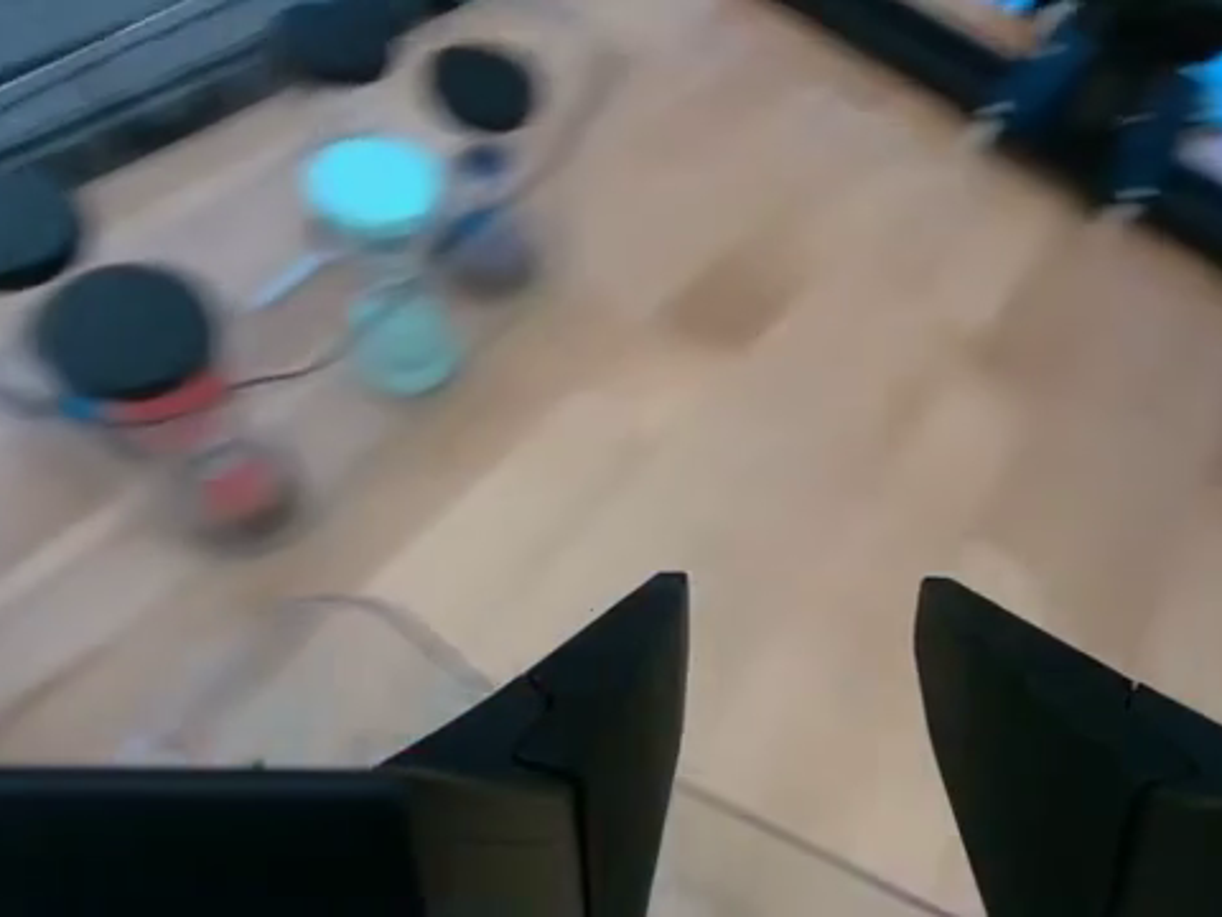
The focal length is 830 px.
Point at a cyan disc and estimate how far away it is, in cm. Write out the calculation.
Location: (378, 187)
Edges: (304, 189), (441, 189)
Size in pixels = 441 − 304 = 137 px
Real size ≈ 4.5 cm
Depth = focal length × real size / size in pixels = 830 × 4.5 / 137 = 27.3 cm
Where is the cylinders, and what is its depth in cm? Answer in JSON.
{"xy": [136, 345], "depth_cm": 22.9}
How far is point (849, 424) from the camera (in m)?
0.407
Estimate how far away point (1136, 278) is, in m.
0.520
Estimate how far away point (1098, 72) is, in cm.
51.0
